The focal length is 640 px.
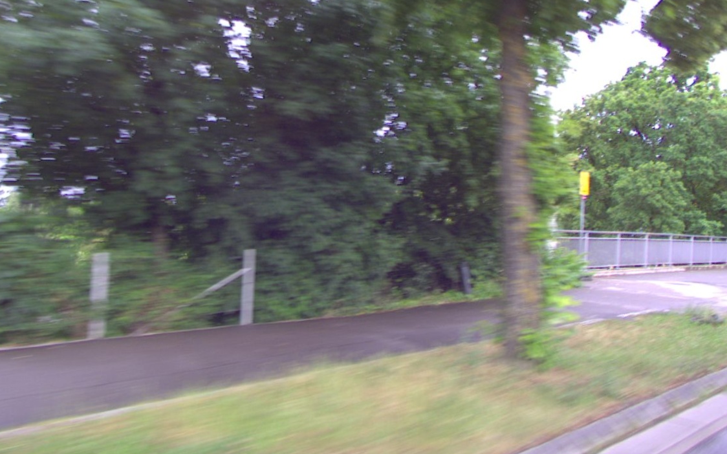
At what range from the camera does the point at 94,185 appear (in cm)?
1106

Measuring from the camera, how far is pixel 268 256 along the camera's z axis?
10526 millimetres

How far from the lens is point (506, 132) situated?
6663mm

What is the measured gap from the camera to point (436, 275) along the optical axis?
14.6 m

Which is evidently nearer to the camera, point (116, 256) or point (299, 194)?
point (116, 256)

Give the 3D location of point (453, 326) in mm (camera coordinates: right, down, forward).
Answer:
(1280, 1400, 9674)

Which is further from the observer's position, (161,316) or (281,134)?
(281,134)

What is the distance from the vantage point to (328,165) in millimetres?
10710

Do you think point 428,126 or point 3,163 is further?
point 428,126

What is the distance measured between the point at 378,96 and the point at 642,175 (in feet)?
85.2

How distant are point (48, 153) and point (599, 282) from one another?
1389 centimetres

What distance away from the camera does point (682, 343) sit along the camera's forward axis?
8.72 metres

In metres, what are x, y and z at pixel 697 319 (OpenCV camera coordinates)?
(5.32, 1.44, 11.23)

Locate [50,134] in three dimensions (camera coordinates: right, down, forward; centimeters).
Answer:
(-484, -137, 938)

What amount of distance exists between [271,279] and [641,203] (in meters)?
28.0

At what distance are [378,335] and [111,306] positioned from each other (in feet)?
11.7

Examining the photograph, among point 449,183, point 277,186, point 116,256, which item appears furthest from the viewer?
point 449,183

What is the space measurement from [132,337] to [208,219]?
3.53 metres

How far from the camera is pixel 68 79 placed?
8.04 metres

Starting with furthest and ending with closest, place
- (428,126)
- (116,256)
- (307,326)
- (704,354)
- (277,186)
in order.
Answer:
(428,126) → (277,186) → (307,326) → (116,256) → (704,354)

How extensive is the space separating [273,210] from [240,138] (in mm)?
1446

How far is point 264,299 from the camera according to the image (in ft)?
34.4

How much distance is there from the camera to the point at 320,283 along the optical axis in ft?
37.1
